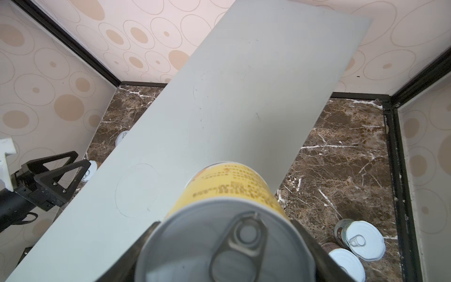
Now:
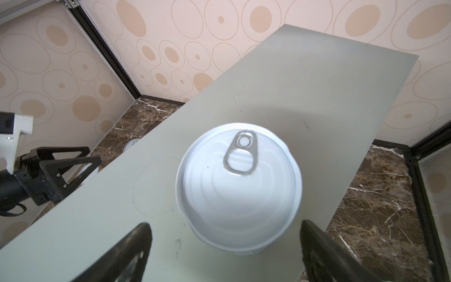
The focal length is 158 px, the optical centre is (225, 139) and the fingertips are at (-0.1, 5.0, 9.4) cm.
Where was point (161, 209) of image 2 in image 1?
[140, 210]
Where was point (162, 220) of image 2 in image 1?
[141, 220]
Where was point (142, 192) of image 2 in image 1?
[123, 198]
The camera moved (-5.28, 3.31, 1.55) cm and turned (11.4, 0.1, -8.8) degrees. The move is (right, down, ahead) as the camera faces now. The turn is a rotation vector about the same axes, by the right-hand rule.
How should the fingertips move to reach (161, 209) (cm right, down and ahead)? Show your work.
In image 1: (140, 210)
Lens distortion: small
Without the rotation = (140, 210) rotated by (-11.4, -0.1, 8.8) degrees = (117, 236)
Parallax in x = 117 - 161 = -44 px
Pixels from centre = 117 - 225 = -108 px
Depth = (focal length × move right - pixels from centre × move ahead) / parallax = (158 × (-5.28) - (-108) × 1.55) / (-44) = (-834.24 - (-167.4)) / (-44) = -666.84 / (-44) = 15.2 cm
Right of the camera ≈ -6.2 cm
Down from the camera ≈ 6.3 cm
Offset = (right, down, depth) - fingertips = (-6.2, 6.3, 15.2) - (-0.1, 5.0, 9.4) = (-6.1, 1.3, 5.8) cm
Is that point where the fingertips would close? no
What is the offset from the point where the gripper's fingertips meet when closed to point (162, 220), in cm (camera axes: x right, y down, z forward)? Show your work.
In image 1: (141, 220)
Lens distortion: small
Without the rotation = (141, 220) rotated by (-11.4, -0.1, 8.8) degrees = (114, 248)
Parallax in x = 114 - 162 = -48 px
Pixels from centre = 114 - 225 = -111 px
Depth = (focal length × move right - pixels from centre × move ahead) / parallax = (158 × (-5.28) - (-111) × 1.55) / (-48) = (-834.24 - (-172.05)) / (-48) = -662.19 / (-48) = 13.8 cm
Right of the camera ≈ -5.5 cm
Down from the camera ≈ 6.6 cm
Offset = (right, down, depth) - fingertips = (-5.5, 6.6, 13.8) - (-0.1, 5.0, 9.4) = (-5.4, 1.6, 4.4) cm
Is that point where the fingertips would close? no
